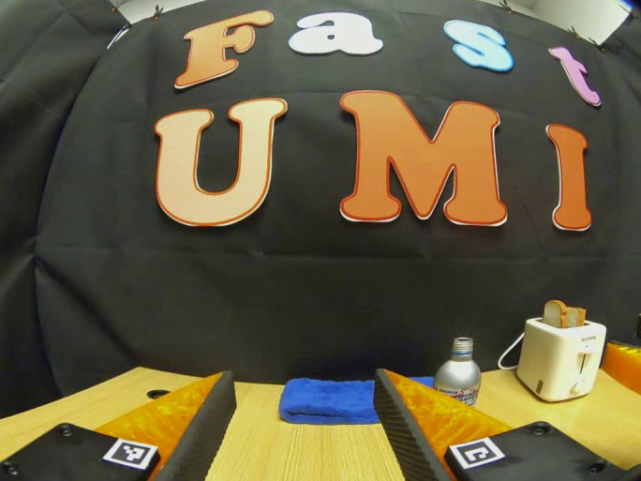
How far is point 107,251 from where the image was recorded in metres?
0.588

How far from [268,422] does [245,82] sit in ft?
2.735

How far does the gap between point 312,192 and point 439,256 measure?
30.1cm

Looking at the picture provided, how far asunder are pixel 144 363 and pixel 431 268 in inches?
28.48

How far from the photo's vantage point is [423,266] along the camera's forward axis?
1.922 feet

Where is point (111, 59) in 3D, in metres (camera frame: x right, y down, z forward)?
(-0.637, -0.662, 0.597)

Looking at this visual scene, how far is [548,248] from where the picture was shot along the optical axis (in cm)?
53.3

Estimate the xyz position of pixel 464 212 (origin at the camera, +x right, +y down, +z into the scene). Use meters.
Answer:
(0.299, -0.068, 0.571)

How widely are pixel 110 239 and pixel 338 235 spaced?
1.771ft

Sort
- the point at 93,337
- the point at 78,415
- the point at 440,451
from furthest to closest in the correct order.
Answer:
the point at 93,337 → the point at 78,415 → the point at 440,451

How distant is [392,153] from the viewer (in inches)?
22.96

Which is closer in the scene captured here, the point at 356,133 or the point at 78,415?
the point at 78,415

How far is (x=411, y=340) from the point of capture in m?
0.586

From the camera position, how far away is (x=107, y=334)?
57.9 centimetres

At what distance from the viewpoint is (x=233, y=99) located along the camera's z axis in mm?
629

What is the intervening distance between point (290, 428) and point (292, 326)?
24.7 cm

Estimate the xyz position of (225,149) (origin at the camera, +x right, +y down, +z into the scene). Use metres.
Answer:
(-0.210, -0.234, 0.623)

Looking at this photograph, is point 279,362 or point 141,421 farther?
point 279,362

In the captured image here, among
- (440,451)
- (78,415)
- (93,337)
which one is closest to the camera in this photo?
(440,451)

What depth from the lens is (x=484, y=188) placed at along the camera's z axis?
568mm

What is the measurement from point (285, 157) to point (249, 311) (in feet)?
1.235

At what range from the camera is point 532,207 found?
54.9 cm

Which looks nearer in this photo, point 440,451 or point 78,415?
point 440,451
